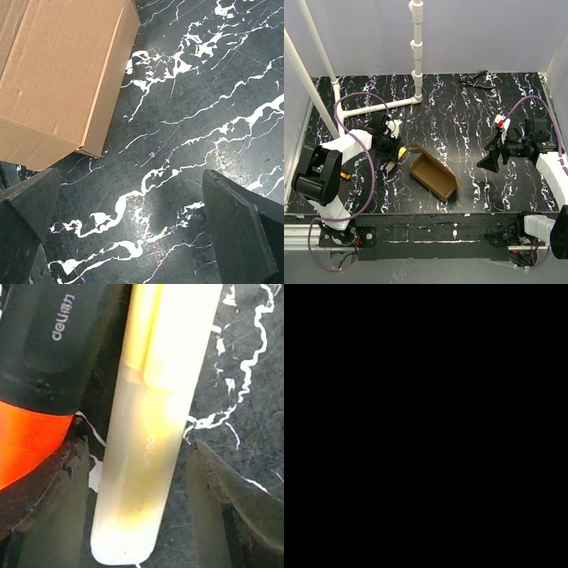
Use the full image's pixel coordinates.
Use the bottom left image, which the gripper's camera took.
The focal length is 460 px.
The z-distance from the camera to the orange-tipped black marker seen at (62, 303) is 110 mm.
Measured from the camera, the surface at (77, 361) is 119 mm away.
Comparing the pale yellow stick seen at (157, 367) with the surface at (258, 443), the object at greater depth is the surface at (258, 443).
